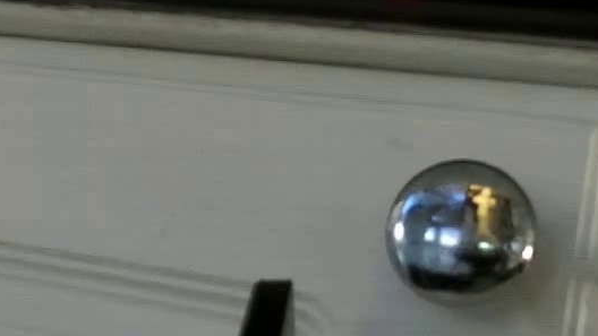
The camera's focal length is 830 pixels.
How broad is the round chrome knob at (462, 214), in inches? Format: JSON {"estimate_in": 1.3}
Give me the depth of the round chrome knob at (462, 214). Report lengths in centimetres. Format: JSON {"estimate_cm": 18.0}
